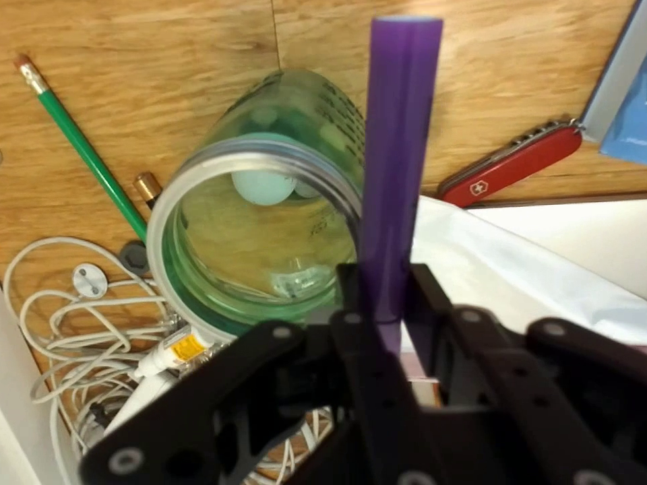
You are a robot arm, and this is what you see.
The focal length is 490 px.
Need depth of the green pencil near <87, 151> from the camera. I need it in meters. 0.336
Need depth of the surface at <247, 150> from the camera. I need it in meters. 0.169
Need depth of the purple marker near <404, 121> from the camera. I need it in meters. 0.129
Need depth of the surface at <63, 360> from the camera. I need it in meters. 0.403
Need depth of the surface at <64, 144> from the camera. I need it in meters. 0.341
Need depth of the surface at <593, 178> from the camera. I need it in meters. 0.337
How far does the camera sit from the surface at <274, 192> in meters? 0.309
